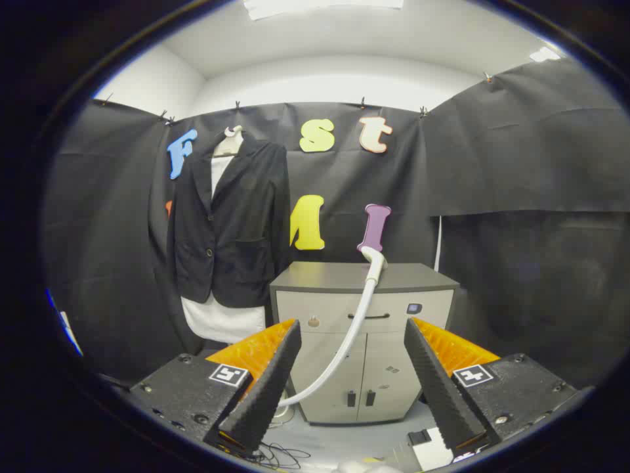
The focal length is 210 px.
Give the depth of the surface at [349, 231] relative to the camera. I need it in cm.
110.9 cm.
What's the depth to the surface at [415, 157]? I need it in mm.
1045 mm.
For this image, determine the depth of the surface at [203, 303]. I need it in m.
0.609 m.
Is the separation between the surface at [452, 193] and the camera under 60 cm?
No.
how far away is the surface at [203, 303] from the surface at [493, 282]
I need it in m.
1.111 m.
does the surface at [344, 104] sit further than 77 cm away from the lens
Yes.
